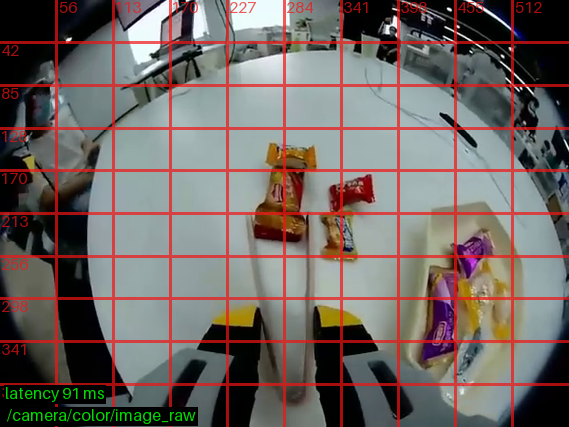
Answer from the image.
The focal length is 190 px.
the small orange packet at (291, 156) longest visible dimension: 0.045 m
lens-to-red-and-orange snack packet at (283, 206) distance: 0.148 m
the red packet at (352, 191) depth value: 0.161 m
